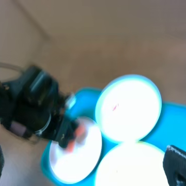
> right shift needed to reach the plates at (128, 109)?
yes
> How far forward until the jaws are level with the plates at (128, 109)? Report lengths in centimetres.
33.3 centimetres
